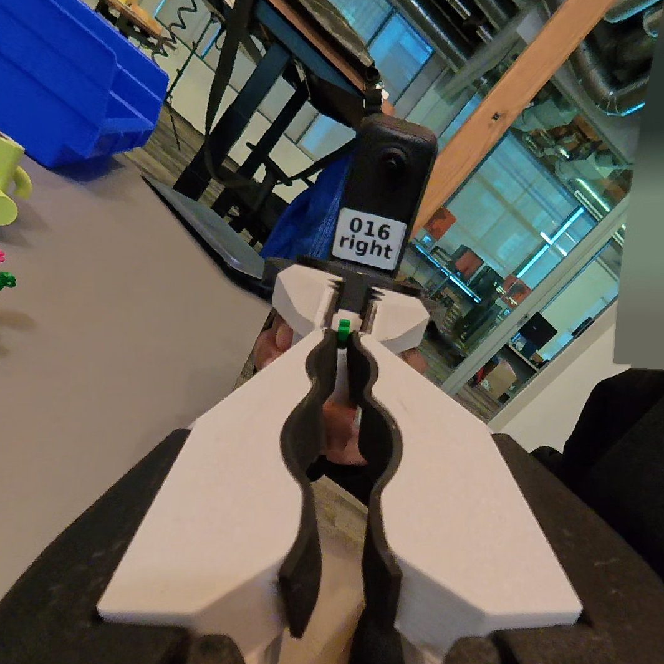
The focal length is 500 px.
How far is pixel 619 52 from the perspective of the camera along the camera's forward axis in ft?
11.57

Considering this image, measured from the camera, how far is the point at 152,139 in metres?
4.62

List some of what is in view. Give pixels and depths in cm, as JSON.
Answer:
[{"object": "grey table", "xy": [12, 431], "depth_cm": 18.1}]

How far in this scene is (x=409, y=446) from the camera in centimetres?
9.0

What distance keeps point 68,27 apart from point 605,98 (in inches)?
164.85

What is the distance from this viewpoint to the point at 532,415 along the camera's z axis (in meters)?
2.96

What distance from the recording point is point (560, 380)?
114.18 inches

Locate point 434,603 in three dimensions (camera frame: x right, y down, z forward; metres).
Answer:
(0.014, 0.037, 0.063)

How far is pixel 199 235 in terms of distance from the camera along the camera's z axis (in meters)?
0.56

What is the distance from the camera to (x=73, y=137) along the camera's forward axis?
0.40 m

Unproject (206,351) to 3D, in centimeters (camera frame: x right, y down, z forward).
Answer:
(-8.4, 1.7, 34.3)

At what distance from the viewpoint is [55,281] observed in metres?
0.29
